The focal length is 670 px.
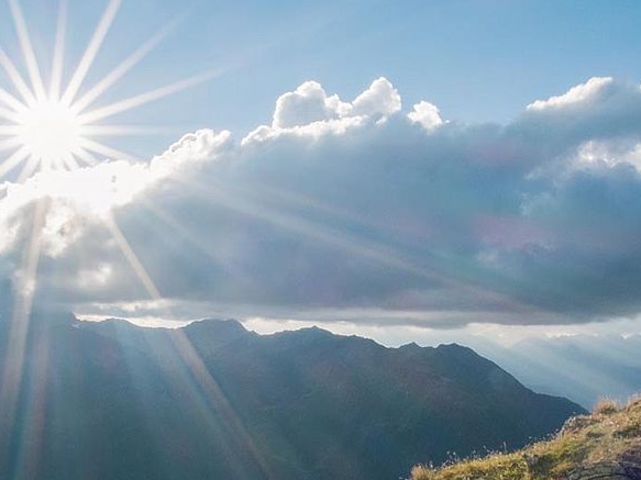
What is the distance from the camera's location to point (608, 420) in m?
15.3

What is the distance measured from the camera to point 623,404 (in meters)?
17.2

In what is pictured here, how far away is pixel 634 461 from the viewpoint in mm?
11618

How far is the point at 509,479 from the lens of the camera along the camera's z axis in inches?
558

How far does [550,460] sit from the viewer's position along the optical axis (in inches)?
546
